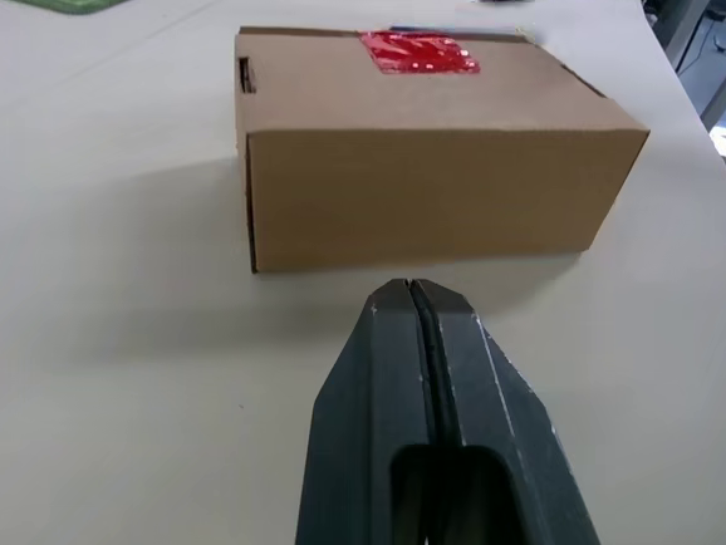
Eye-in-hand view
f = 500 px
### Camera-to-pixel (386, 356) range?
6.6 cm

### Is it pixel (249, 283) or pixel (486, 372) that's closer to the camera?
pixel (486, 372)

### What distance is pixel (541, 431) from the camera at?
6.1 cm

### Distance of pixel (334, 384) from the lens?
6.9 cm

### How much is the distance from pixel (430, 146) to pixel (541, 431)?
14.2 cm

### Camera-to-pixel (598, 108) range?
21.1 cm

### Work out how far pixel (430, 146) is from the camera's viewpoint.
18.5 cm

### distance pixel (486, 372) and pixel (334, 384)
2.1 cm

